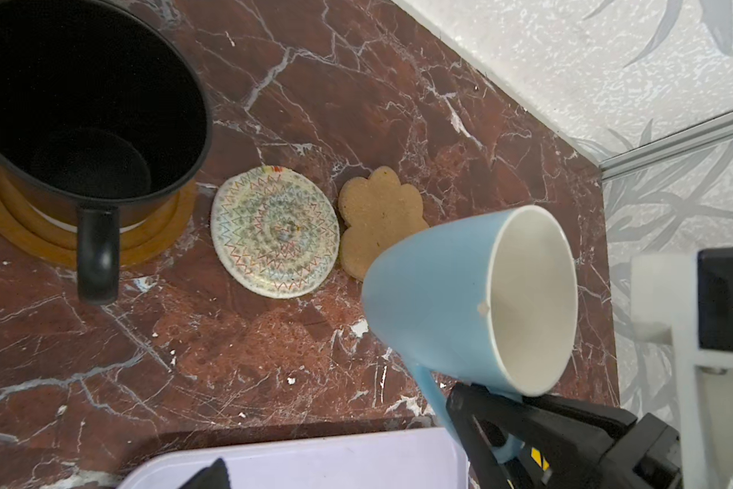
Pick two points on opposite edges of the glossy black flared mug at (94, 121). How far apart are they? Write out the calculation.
Physical size ≈ 9.0 cm
Edge pixels: (9, 179), (185, 61)
Size in pixels = √((185 - 9)² + (179 - 61)²) = 212 px
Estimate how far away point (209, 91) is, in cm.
30.7
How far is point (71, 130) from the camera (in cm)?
23.4
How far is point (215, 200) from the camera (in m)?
0.291
